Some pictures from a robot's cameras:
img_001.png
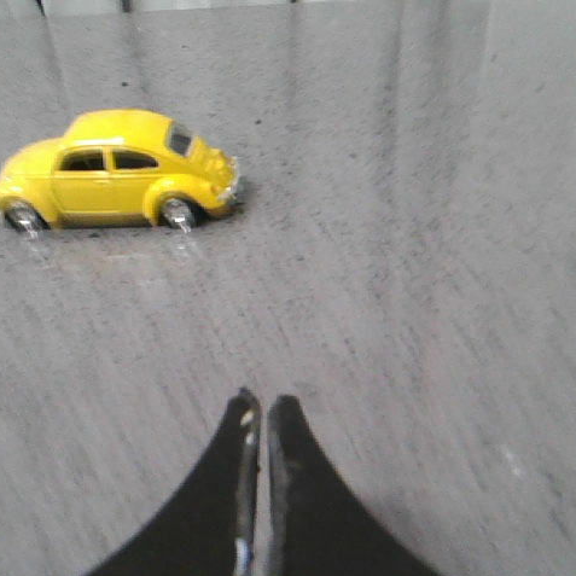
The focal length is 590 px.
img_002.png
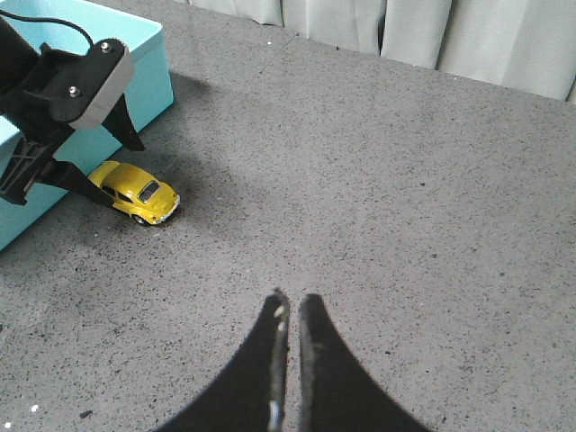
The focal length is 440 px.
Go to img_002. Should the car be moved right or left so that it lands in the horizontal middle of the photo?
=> right
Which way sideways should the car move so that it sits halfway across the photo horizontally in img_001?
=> right
